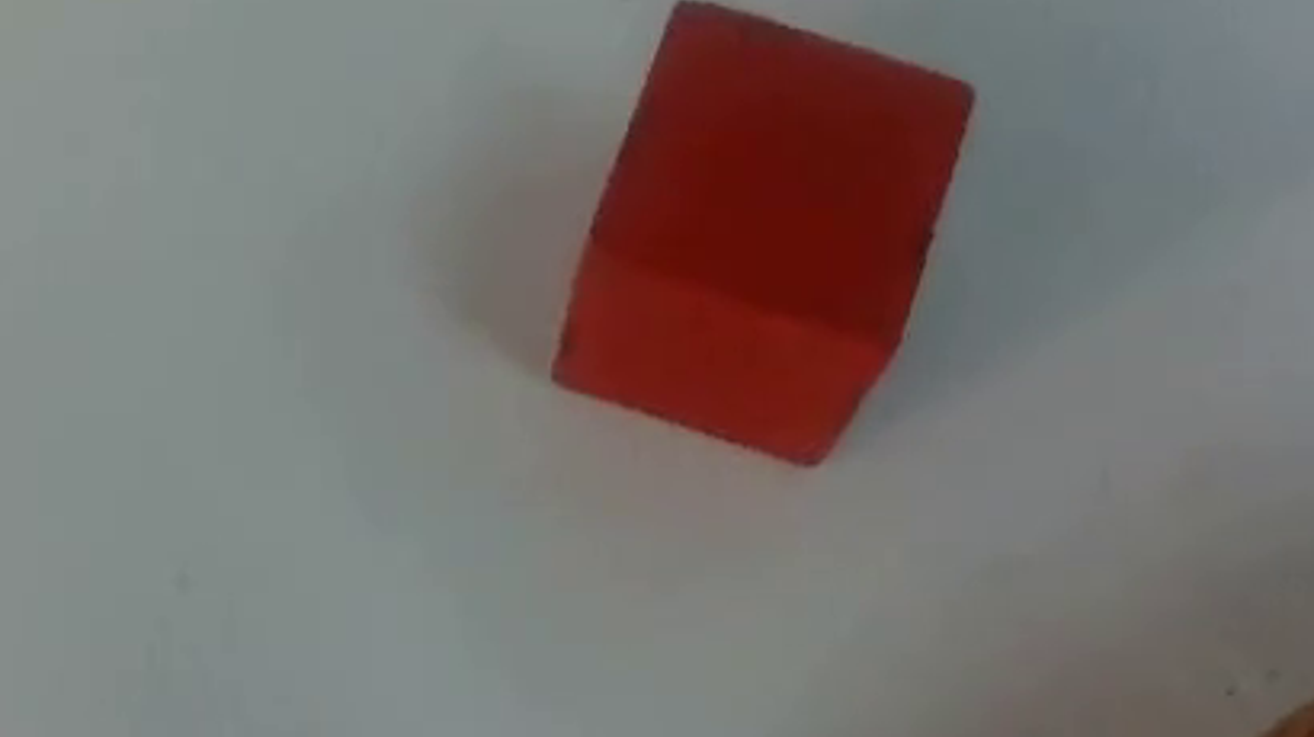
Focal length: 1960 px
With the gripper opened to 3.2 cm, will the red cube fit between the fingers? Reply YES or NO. NO
